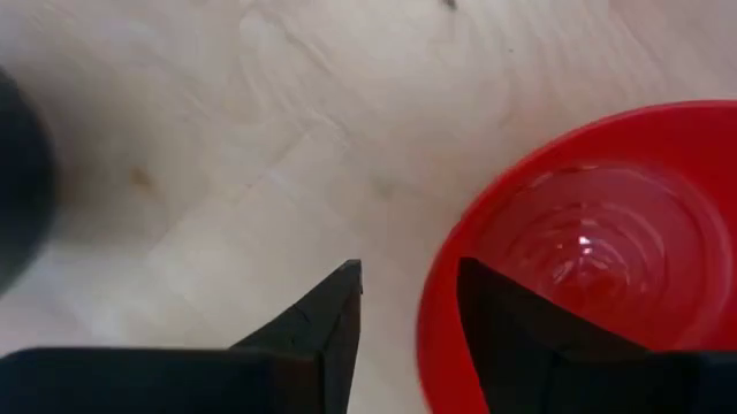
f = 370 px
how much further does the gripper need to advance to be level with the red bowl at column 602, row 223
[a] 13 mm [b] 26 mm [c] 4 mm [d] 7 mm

b

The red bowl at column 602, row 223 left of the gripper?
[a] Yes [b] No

b

